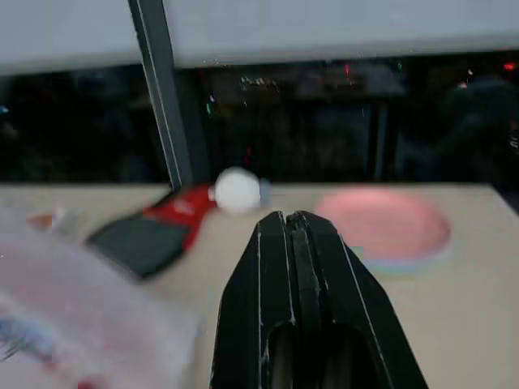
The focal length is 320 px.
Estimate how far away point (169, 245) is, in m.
0.490
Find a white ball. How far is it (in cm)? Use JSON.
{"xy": [238, 190], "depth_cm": 55.0}
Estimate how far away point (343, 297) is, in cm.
6.1
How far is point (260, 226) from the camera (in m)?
0.083
